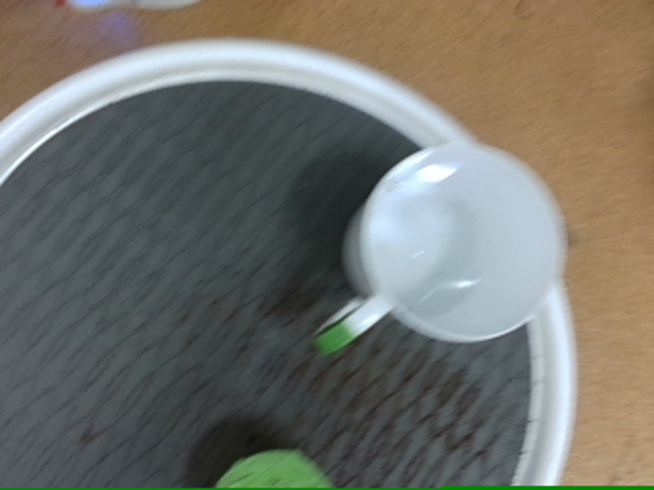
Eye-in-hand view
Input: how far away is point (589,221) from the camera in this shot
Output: 0.516 m
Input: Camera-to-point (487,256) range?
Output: 0.281 m
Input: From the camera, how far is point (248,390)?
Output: 0.288 m
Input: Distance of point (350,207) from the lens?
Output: 0.305 m
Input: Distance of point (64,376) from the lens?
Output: 0.276 m
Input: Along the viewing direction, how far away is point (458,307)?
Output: 0.270 m
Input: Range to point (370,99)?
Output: 0.306 m
